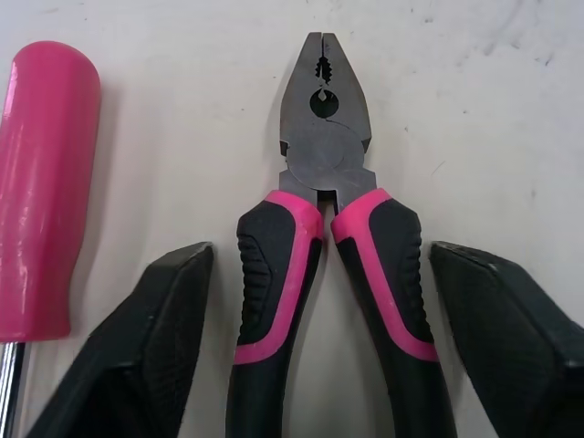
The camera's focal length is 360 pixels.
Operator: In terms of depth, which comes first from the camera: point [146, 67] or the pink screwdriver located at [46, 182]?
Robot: the pink screwdriver located at [46, 182]
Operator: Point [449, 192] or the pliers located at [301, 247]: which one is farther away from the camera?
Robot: point [449, 192]
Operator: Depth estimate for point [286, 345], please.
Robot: 78 mm
